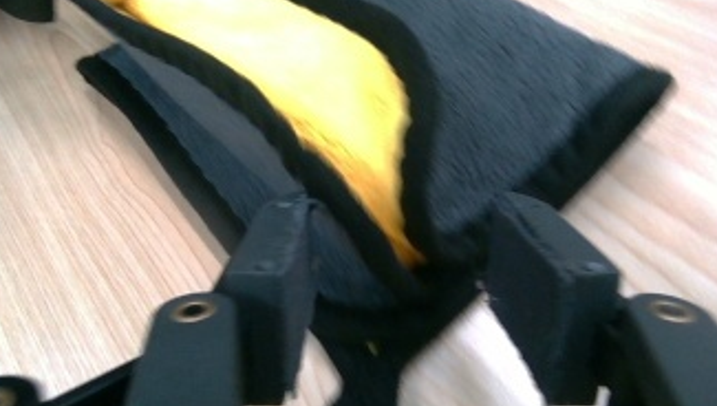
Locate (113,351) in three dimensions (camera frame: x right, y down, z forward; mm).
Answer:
(-76, 46, 149)

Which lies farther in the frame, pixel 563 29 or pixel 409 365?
pixel 563 29

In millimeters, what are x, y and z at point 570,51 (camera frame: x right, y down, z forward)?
(75, -53, 168)

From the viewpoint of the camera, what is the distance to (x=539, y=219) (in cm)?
8.5

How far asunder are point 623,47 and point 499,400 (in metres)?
0.150

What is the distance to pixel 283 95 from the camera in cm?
16.1

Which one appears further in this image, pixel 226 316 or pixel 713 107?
pixel 713 107

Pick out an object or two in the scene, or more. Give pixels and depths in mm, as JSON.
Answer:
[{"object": "black hem", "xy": [316, 69], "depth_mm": 166}]

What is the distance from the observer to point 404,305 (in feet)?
0.418

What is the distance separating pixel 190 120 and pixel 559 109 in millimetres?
137

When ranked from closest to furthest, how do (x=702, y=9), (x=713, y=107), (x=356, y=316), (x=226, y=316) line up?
(x=226, y=316), (x=356, y=316), (x=713, y=107), (x=702, y=9)

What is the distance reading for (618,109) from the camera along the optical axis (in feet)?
0.512

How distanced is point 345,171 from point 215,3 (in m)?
0.103

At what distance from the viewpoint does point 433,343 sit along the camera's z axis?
0.131 metres

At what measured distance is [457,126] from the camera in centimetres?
16.1

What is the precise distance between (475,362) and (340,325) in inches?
1.58

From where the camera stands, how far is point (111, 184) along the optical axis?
186 mm

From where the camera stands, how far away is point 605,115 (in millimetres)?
156
